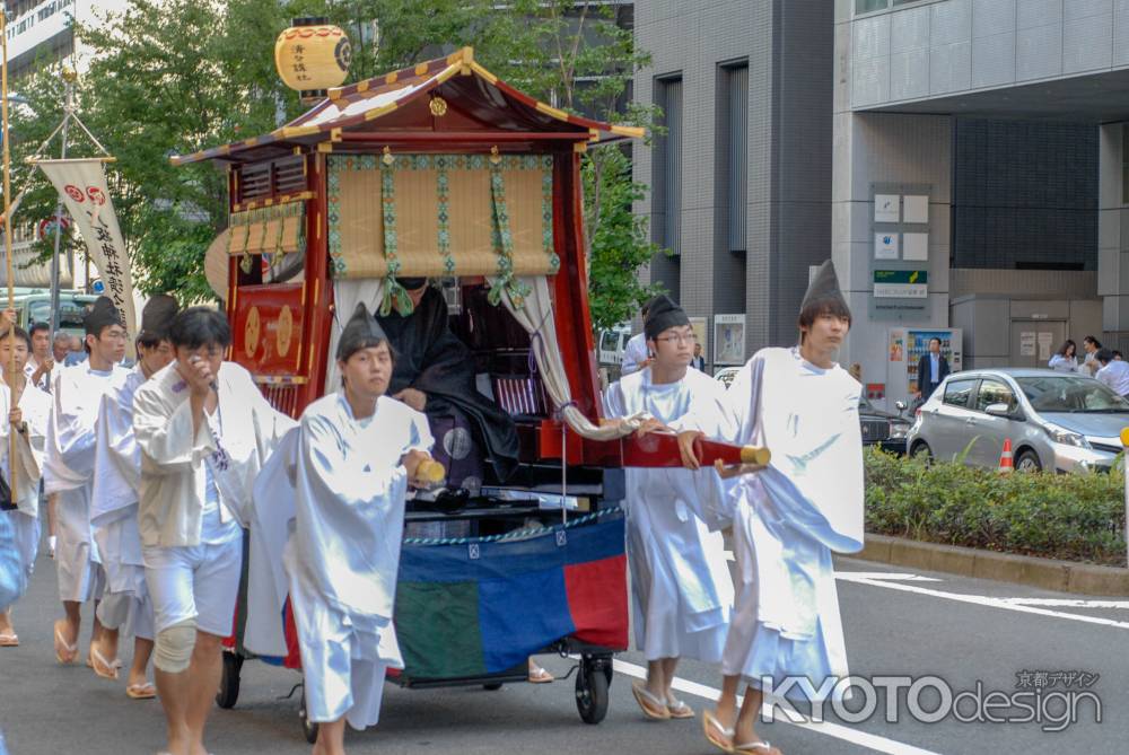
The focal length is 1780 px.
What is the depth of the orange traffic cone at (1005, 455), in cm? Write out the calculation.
Edge pixels: (1005, 438), (1007, 472)
Actual span ≈ 32.7 cm
Apparent span = √((1007 - 1005)² + (472 - 438)²) = 34 px
Distance from the camera = focal length × actual span / apparent span = 1780 × 32.7 / 34 = 1711.9 cm
